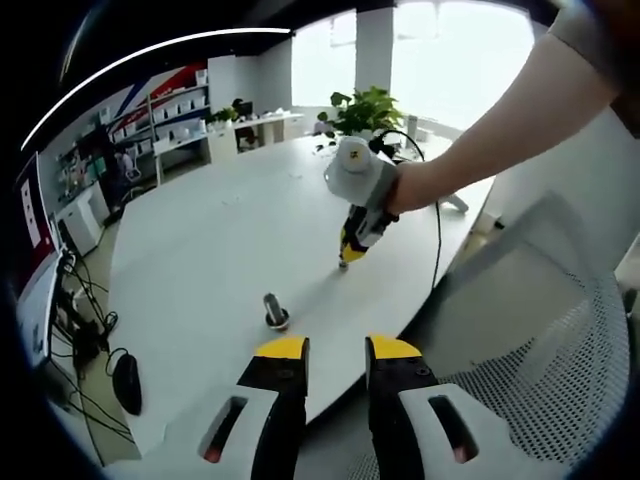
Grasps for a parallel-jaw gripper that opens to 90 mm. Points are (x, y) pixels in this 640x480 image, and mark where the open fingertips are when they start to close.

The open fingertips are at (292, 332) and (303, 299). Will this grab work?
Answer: No

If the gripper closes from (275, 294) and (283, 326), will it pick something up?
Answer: Yes

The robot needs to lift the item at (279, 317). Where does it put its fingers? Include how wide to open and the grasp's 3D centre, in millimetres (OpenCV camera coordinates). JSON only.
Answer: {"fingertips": [[261, 316], [287, 306]], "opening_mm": 40, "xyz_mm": [-83, 95, 276]}

